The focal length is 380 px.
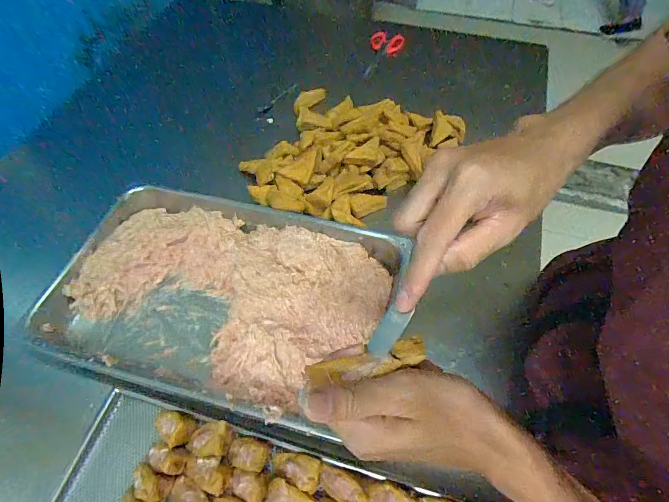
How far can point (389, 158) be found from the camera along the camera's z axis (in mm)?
752

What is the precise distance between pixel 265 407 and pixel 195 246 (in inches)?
12.73

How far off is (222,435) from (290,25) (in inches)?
29.73

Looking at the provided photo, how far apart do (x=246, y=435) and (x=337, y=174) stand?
18.84 inches

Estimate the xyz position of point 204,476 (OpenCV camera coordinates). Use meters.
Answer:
(-0.163, 0.282, 0.471)

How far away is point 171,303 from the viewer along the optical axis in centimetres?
64.4

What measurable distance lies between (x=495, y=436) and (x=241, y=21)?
0.797 m

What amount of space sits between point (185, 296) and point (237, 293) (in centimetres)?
11.1

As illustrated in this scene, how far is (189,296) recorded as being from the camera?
2.129 feet

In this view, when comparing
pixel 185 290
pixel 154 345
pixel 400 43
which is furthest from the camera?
pixel 400 43

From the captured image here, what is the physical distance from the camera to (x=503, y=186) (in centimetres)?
24.1

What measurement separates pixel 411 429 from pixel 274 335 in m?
0.361

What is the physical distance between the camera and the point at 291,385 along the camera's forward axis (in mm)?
551

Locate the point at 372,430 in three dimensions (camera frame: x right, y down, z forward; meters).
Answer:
(0.023, 0.110, 0.231)

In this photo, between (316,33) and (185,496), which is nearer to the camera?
(185,496)

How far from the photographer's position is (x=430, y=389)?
0.233m

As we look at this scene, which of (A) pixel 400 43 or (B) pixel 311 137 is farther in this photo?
(A) pixel 400 43

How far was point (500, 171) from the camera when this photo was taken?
24.0 centimetres

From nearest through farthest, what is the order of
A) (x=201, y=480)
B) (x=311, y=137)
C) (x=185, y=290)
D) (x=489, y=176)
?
1. (x=489, y=176)
2. (x=201, y=480)
3. (x=185, y=290)
4. (x=311, y=137)

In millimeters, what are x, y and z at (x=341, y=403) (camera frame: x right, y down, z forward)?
(4, 90, 222)

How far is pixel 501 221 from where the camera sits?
25.8 centimetres

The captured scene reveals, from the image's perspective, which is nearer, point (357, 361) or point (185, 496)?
point (357, 361)

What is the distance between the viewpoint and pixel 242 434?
50.5cm
